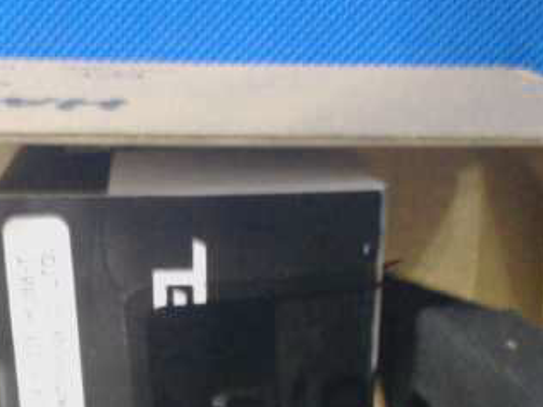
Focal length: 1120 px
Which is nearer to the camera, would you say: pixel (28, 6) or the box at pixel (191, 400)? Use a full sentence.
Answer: Of pixel (28, 6) and the box at pixel (191, 400), the lower depth value goes to the box at pixel (191, 400).
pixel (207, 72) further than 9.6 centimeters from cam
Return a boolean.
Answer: true
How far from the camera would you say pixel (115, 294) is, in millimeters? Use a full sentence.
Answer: Along the camera's viewing axis, pixel (115, 294) is 131 millimeters out.
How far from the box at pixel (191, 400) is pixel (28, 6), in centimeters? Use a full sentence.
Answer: In the real scene, pixel (28, 6) and the box at pixel (191, 400) are separated by 7.2 centimeters, point to point.
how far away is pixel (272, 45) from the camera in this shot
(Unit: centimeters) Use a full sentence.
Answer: The camera is separated from pixel (272, 45) by 17.8 centimeters.
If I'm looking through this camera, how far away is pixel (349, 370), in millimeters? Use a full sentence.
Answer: The z-distance from the camera to pixel (349, 370) is 136 millimeters.
